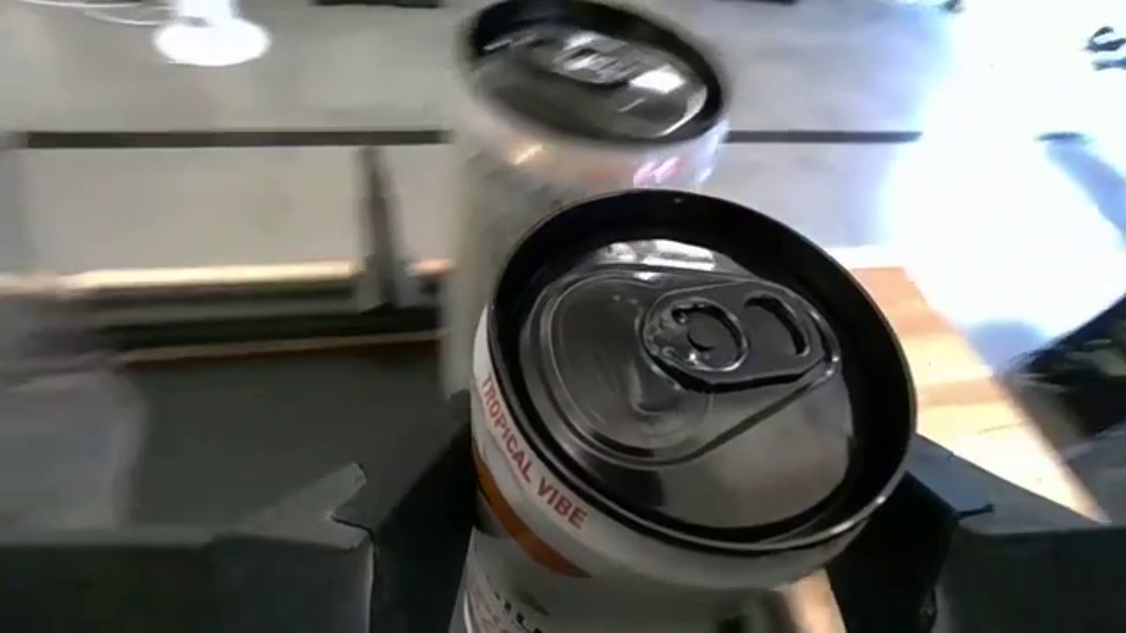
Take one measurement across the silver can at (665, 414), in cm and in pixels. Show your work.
True size ~ 5.4 cm
Edges: (473, 408), (913, 422)
Apparent size = sqrt((913 - 473)**2 + (422 - 408)**2) = 440 px
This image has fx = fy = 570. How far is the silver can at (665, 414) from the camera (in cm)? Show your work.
Distance from the camera = focal length * true size / apparent size = 570 * 5.4 / 440 = 7.0 cm
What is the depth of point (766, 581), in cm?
6.2
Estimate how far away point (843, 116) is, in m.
2.155
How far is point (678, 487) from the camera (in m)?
0.062
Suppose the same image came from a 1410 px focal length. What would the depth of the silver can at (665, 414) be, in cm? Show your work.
Distance from the camera = focal length * true size / apparent size = 1410 * 5.4 / 440 = 17.3 cm
